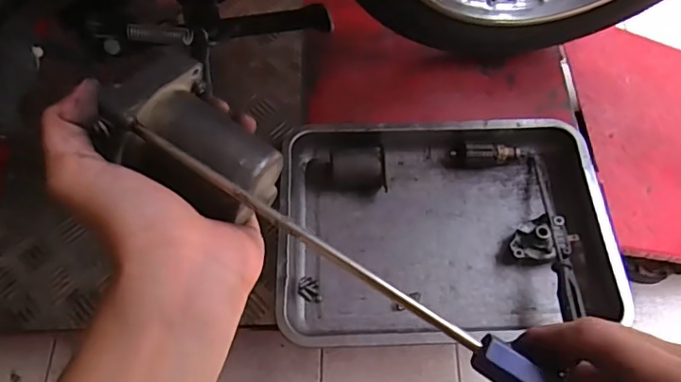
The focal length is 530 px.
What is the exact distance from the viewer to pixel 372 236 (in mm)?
669

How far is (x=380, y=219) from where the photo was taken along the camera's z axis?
0.680 metres

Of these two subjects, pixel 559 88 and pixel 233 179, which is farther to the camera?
pixel 559 88

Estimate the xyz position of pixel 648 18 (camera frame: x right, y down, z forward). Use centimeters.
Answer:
(91.2, -51.1, 156.5)

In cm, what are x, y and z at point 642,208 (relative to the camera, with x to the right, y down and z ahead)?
(40.7, 2.4, 71.2)

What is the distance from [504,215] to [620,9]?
0.332m

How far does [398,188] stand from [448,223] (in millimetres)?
80

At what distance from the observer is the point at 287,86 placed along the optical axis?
2.563 feet

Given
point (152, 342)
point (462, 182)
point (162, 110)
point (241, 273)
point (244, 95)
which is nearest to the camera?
point (152, 342)

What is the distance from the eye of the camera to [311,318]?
619mm

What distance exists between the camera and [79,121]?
9.51 inches

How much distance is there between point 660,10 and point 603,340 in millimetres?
1666

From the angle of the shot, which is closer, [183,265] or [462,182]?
[183,265]

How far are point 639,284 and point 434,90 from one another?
1.438 feet

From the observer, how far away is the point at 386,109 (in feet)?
2.480

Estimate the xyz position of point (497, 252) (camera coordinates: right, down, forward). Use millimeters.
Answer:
(194, 77, 655)

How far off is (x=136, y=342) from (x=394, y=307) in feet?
1.444

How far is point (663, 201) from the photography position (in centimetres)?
73.6

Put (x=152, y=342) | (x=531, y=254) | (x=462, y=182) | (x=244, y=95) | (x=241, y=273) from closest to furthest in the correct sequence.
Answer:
(x=152, y=342)
(x=241, y=273)
(x=531, y=254)
(x=462, y=182)
(x=244, y=95)

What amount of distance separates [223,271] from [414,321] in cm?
42.2

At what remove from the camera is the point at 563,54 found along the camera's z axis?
80.9 cm

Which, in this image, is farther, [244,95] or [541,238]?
[244,95]

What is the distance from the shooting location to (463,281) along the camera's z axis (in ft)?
2.092
